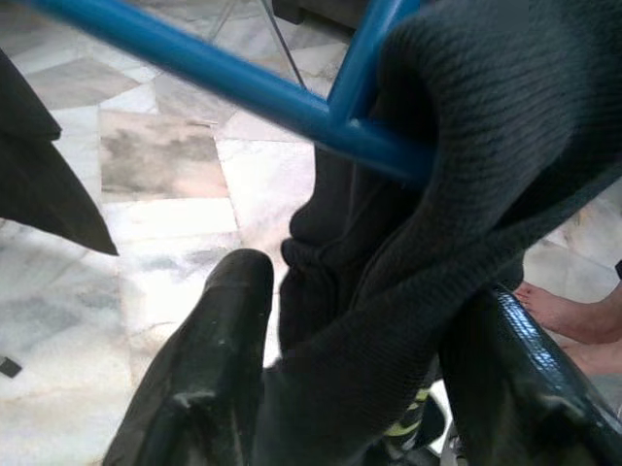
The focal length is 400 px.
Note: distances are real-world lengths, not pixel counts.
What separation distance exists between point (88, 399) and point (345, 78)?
2.891ft

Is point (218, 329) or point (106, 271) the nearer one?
point (218, 329)

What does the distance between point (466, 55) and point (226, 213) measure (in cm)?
100.3

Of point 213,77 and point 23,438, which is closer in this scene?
point 213,77

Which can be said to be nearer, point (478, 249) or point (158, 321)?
point (478, 249)

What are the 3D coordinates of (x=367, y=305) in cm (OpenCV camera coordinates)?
(1.0, 1.4, 7.4)

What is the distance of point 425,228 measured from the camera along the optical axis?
64 millimetres

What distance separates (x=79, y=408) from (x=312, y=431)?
836mm

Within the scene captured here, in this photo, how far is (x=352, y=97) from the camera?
0.222ft

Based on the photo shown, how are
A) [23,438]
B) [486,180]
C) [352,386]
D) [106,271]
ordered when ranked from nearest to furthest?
[486,180] < [352,386] < [23,438] < [106,271]

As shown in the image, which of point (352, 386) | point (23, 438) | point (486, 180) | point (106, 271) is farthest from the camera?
point (106, 271)

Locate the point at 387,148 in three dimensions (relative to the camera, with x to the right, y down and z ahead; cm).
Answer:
(1.3, -1.4, 6.8)

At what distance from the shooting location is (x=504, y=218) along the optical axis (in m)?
0.064

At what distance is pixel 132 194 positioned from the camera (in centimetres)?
103.1

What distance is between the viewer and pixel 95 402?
74.9 centimetres

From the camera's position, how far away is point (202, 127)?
120.2 centimetres

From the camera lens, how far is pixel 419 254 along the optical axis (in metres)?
0.066

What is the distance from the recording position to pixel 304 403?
0.286 feet

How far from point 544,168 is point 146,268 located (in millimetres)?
961

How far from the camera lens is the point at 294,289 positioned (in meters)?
0.123

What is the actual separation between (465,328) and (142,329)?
87.9 cm

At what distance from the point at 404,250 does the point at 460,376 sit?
0.090ft

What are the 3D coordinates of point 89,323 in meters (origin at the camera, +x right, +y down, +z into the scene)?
(-0.474, 0.196, 0.834)
